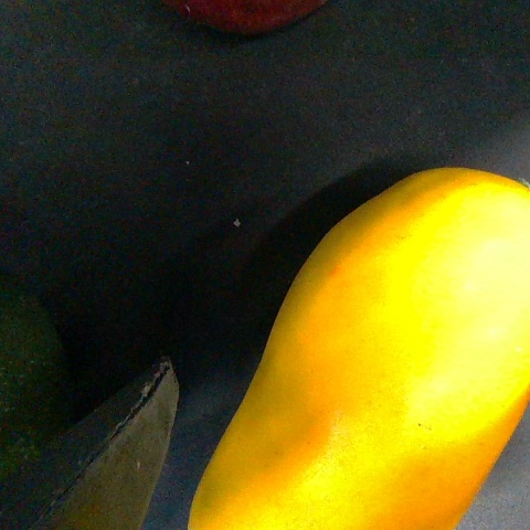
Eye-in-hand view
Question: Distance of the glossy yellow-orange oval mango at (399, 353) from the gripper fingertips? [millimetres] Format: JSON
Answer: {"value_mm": 19}

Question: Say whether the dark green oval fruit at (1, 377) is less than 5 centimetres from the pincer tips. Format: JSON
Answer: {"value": false}

